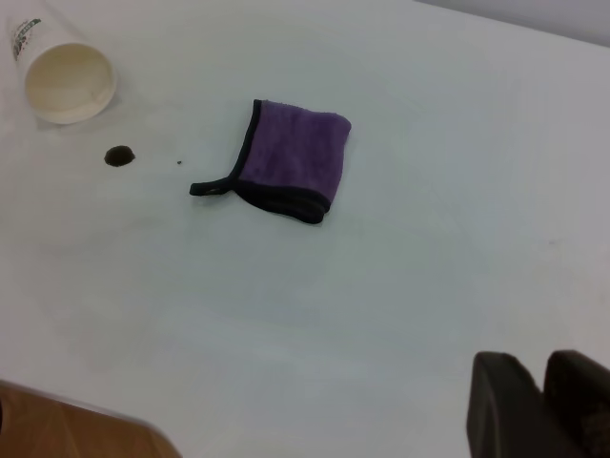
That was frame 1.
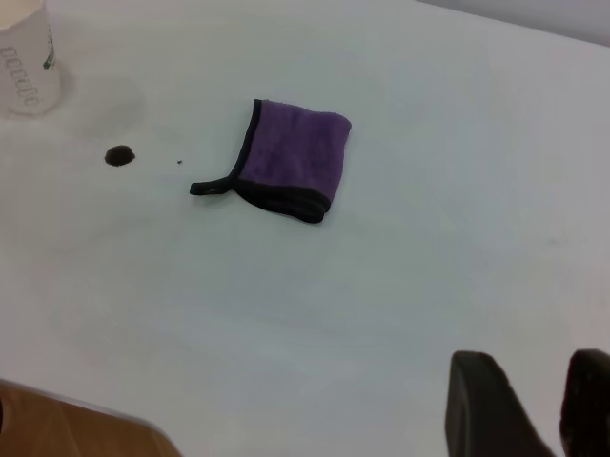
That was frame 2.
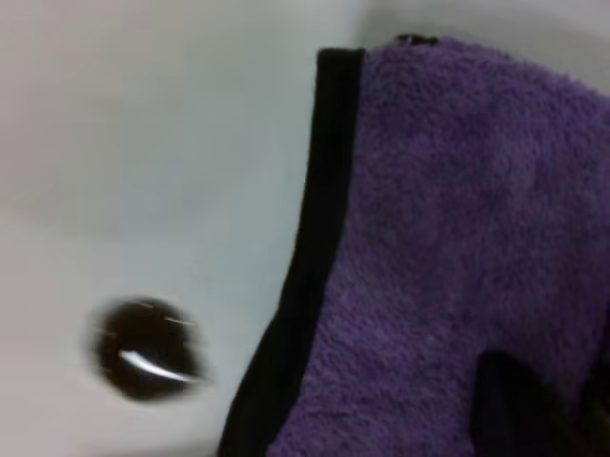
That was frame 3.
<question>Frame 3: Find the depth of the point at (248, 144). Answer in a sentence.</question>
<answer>It's about 13.5 centimetres away.</answer>
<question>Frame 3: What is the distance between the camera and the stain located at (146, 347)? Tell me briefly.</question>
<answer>Roughly 14.8 centimetres.</answer>
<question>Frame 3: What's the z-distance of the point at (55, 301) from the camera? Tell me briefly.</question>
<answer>Somewhere near 14.9 centimetres.</answer>
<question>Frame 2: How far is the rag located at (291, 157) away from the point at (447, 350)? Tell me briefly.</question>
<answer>Around 23.5 centimetres.</answer>
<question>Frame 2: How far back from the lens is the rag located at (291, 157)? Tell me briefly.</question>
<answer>57.5 centimetres from the camera.</answer>
